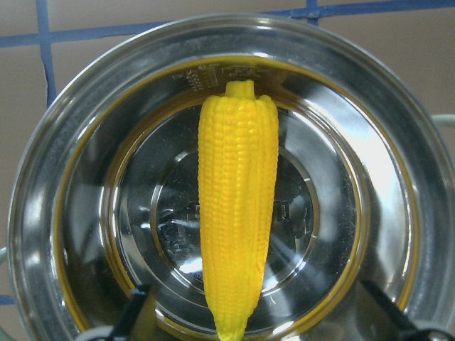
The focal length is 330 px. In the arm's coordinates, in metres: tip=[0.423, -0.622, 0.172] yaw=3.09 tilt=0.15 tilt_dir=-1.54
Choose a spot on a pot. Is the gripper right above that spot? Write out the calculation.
Pot: at (104, 217)
Spot straight below the gripper: (248, 258)
Error right in the image: about -0.113 m
Error up in the image: about 0.028 m
Image right, in the arm's axes = (cos(yaw), sin(yaw)) = (cos(3.09), sin(3.09)) = (-0.999, 0.052)
Image up, in the arm's axes = (-sin(yaw), cos(yaw)) = (-0.052, -0.999)
Move = error right * image right + error up * image up = -0.113 * (-0.999, 0.052) + 0.028 * (-0.052, -0.999) = (0.111, -0.034) m
Goal = tip + move = (0.423, -0.622) + (0.111, -0.034) = (0.534, -0.656) m
Distance to move = sqrt(0.111^2 + (-0.034)^2) = 0.116 m
Lined up (within 0.02 m)? 0.116 >= 0.02, so no
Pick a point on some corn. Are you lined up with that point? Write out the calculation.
Corn: at (237, 136)
Spot straight below the gripper: (248, 258)
Error right in the image: about -0.005 m
Error up in the image: about 0.082 m
Image right, in the arm's axes = (cos(yaw), sin(yaw)) = (cos(3.09), sin(3.09)) = (-0.999, 0.052)
Image up, in the arm's axes = (-sin(yaw), cos(yaw)) = (-0.052, -0.999)
Move = error right * image right + error up * image up = -0.005 * (-0.999, 0.052) + 0.082 * (-0.052, -0.999) = (0.001, -0.082) m
Goal = tip + move = (0.423, -0.622) + (0.001, -0.082) = (0.424, -0.704) m
Distance to move = sqrt(0.001^2 + (-0.082)^2) = 0.082 m
Lined up (within 0.02 m)? 0.082 >= 0.02, so no
